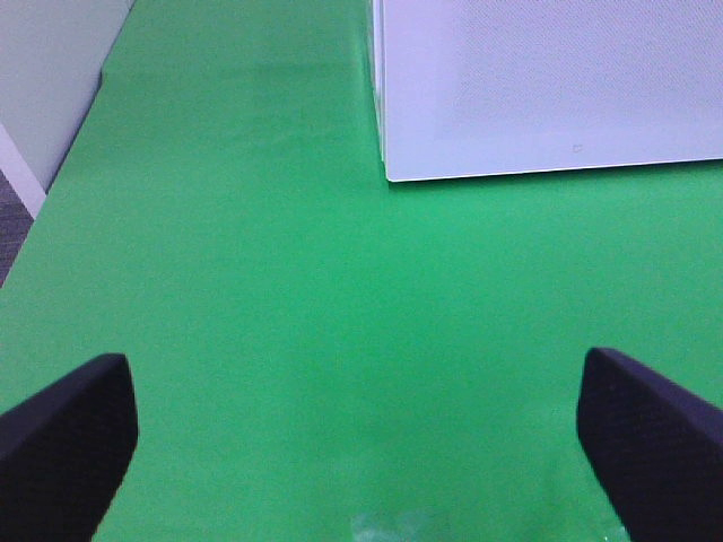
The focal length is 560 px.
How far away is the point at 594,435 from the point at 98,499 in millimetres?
98

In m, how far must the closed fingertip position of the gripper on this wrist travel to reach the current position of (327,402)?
0.300

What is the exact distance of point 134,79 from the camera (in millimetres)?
750

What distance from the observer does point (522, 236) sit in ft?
1.657

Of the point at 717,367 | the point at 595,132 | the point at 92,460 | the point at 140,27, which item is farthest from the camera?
the point at 140,27

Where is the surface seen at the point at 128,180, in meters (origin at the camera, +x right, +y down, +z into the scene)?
(-0.249, -0.072, 0.604)

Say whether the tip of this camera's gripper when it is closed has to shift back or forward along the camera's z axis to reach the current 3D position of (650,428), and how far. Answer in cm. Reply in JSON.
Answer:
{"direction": "back", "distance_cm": 2.4}

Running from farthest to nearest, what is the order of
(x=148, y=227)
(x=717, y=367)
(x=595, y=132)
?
(x=148, y=227)
(x=595, y=132)
(x=717, y=367)

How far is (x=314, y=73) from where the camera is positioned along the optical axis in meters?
0.729

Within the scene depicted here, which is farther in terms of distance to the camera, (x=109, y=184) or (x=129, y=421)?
(x=109, y=184)

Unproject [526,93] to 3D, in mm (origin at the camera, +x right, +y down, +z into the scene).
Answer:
(143, -131, 478)

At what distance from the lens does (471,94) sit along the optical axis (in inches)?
18.71

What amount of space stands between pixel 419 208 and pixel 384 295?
111mm

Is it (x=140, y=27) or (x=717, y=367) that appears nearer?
(x=717, y=367)

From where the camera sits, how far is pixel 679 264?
47.0 centimetres

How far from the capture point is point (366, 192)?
0.564 metres

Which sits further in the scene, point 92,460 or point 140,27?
point 140,27

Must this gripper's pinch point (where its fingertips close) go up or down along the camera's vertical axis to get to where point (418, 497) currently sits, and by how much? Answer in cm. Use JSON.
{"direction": "down", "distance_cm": 12.8}

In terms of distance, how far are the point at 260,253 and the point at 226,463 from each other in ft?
0.638

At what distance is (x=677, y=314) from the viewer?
1.434 feet

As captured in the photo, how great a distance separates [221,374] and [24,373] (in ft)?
0.520

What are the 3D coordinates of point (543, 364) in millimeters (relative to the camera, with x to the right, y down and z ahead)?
(137, 88, 416)

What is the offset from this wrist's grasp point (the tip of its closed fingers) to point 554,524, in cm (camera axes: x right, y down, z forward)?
(11.8, 13.7, 22.0)

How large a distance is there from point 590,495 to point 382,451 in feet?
0.435

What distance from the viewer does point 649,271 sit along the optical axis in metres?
0.468

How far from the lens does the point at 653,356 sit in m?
0.414

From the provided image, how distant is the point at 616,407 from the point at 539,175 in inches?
18.99
